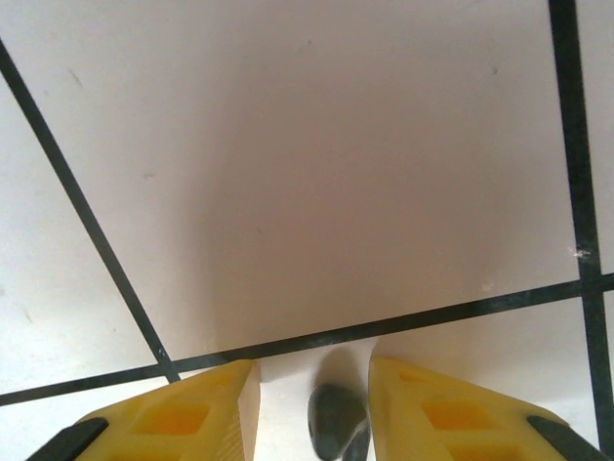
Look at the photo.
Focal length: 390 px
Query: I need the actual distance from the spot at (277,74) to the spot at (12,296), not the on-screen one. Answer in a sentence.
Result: The distance from the spot at (277,74) to the spot at (12,296) is 8.9 cm.
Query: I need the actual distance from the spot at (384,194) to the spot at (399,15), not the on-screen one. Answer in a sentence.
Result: The distance from the spot at (384,194) to the spot at (399,15) is 3.1 cm.
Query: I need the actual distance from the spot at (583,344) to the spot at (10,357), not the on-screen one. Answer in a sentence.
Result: The distance from the spot at (583,344) to the spot at (10,357) is 14.6 cm.
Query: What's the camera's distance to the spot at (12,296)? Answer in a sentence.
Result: From the viewpoint of this photo, the spot at (12,296) is 9.9 cm away.
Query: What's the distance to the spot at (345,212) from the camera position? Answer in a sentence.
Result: The spot at (345,212) lies at roughly 7.9 cm from the camera.
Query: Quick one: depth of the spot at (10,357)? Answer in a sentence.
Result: The depth of the spot at (10,357) is 10.7 cm.
